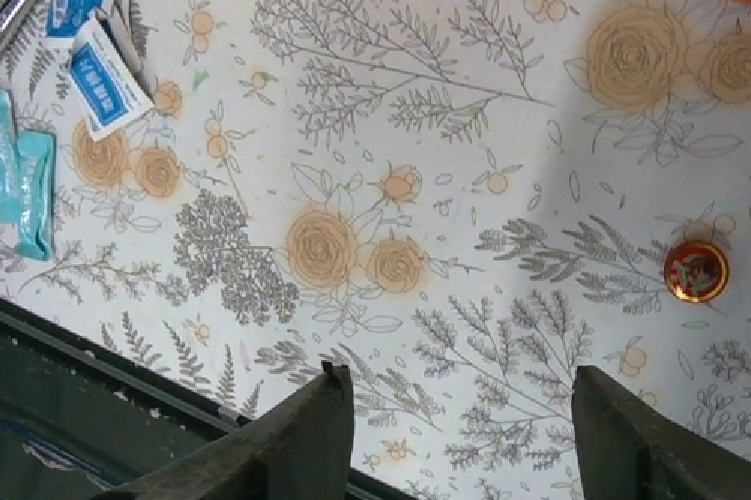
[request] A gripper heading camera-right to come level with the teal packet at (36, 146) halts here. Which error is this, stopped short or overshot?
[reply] Overshot.
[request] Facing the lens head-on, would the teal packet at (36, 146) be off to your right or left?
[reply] Right.
